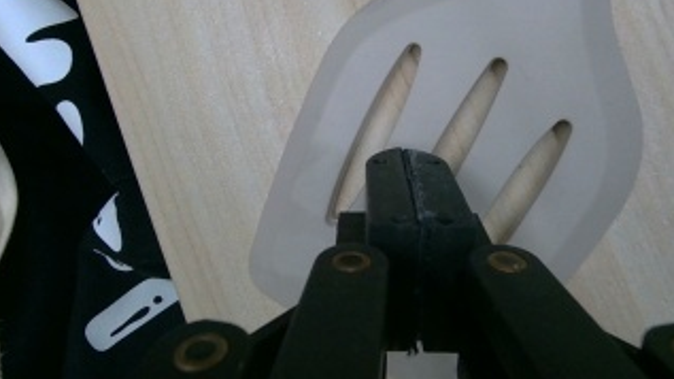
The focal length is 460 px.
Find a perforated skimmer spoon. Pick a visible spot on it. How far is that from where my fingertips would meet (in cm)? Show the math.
Where the fingertips would meet: pixel (399, 186), depth ~ 11.2 cm
Perforated skimmer spoon: pixel (494, 30), depth ~ 11.2 cm
Ahead = object depth - fingertip depth = 11.2 - 11.2 = 0.0 cm
Right of the fingertips ~ 2.3 cm
Down from the fingertips ~ -3.8 cm
Straight-line distance = sqrt(ahead**2 + right**2 + down**2) = sqrt(0.0**2 + 2.3**2 + (-3.8)**2) = 4.4 cm
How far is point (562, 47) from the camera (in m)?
0.109
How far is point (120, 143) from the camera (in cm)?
13.3
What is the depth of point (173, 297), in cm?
14.3
